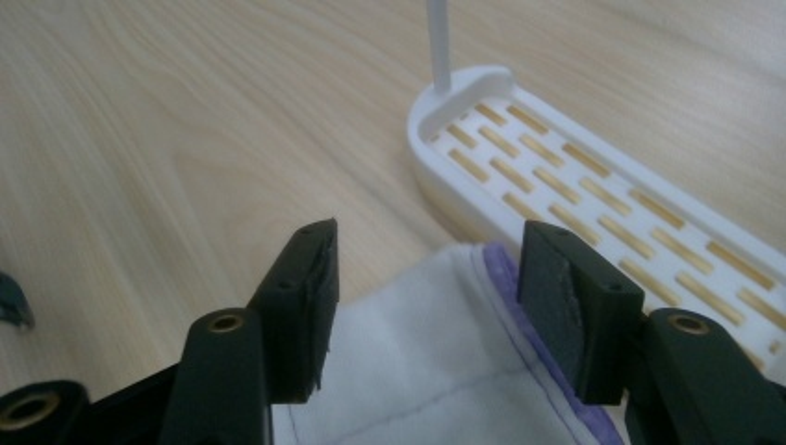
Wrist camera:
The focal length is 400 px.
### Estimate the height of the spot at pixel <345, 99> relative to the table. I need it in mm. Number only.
0

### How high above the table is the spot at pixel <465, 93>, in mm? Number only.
23

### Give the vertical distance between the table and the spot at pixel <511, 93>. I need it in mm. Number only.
17

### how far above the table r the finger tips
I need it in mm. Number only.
52

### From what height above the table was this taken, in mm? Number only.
155

